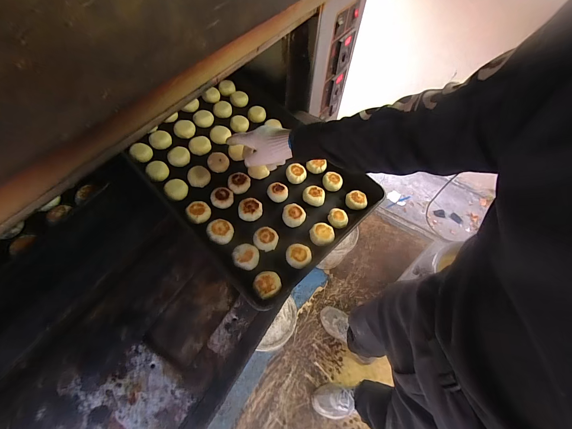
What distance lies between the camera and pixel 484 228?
0.275 meters

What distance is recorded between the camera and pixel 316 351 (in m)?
1.154

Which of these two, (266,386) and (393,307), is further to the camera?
(266,386)

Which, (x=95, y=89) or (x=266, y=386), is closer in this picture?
(x=95, y=89)

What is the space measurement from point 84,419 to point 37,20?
20.46 inches

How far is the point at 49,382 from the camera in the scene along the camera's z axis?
0.421 meters

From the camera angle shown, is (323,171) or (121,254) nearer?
(121,254)

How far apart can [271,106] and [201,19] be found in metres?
0.598

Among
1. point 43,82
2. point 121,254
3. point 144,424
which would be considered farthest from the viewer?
point 121,254

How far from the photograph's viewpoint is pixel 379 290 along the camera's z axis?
1.295 meters

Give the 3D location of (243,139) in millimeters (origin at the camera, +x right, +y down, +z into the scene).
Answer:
(-89, -156, 561)

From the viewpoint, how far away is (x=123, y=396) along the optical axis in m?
0.422

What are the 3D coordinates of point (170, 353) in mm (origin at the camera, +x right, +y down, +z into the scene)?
(-198, 238, 458)

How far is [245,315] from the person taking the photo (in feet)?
1.613

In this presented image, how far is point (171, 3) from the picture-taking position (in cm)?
17.8

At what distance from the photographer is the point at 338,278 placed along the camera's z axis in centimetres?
131.9

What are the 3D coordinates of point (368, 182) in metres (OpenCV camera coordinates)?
(0.192, -0.075, 0.625)

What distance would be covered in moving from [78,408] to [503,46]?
2812mm

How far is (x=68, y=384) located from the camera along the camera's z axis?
42.2cm

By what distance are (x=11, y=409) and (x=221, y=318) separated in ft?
1.053

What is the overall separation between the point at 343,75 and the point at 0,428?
105.7 centimetres

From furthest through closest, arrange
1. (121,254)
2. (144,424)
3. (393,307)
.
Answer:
1. (393,307)
2. (121,254)
3. (144,424)

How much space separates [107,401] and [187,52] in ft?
1.666
